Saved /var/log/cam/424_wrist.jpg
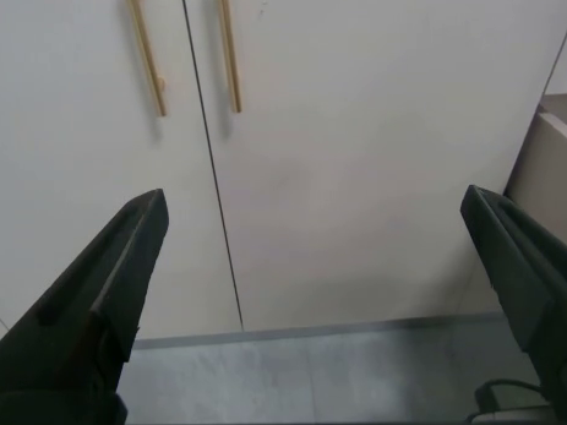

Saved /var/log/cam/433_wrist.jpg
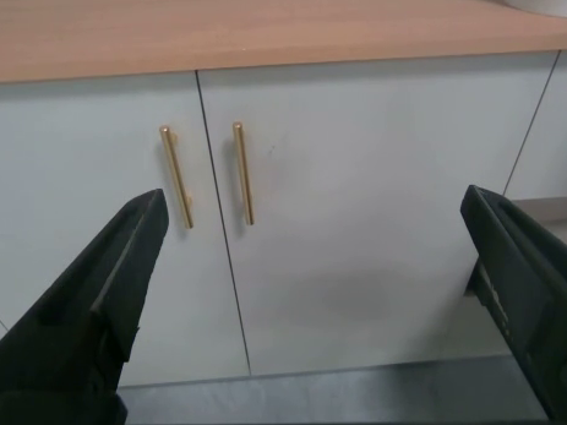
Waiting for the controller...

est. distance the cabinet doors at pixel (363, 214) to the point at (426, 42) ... 0.242 meters.
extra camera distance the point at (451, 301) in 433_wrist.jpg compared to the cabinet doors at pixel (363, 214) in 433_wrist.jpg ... 0.160 meters.
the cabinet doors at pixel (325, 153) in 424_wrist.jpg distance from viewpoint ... 0.499 meters.
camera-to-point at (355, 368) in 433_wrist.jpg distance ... 0.944 meters.
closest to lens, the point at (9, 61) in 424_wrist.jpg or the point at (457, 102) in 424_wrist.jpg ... The point at (9, 61) in 424_wrist.jpg.
